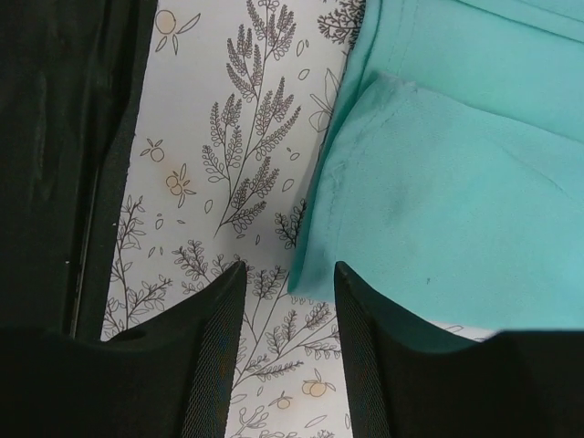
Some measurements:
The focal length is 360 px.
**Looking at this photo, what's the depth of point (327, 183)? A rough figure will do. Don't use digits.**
One hundred sixty-three millimetres

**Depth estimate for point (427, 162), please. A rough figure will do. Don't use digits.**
One hundred sixty-eight millimetres

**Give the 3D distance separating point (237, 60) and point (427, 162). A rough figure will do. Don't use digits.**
Ninety-six millimetres

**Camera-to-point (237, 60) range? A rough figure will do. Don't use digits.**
One hundred forty-seven millimetres

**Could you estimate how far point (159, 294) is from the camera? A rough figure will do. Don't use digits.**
One hundred seventy millimetres

